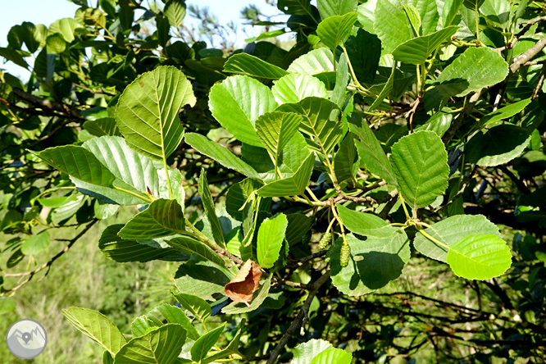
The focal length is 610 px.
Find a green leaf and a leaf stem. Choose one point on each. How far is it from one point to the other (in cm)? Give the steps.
Green leaf: at (154, 111), depth ≈ 46.6 cm
Leaf stem: at (433, 238), depth ≈ 46.7 cm
Gap in the image plane ≈ 23.4 cm
Depth gap = 46.7 − 46.6 = 0.1 cm
Total distance = √(gap in the image plane² + depth gap²) = √(23.4² + 0.1²) = 23.4 cm
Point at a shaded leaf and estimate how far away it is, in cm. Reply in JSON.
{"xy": [133, 248], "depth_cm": 51.8}
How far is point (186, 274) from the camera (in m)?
0.528
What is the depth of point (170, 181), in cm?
51.3
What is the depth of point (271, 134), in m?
0.448
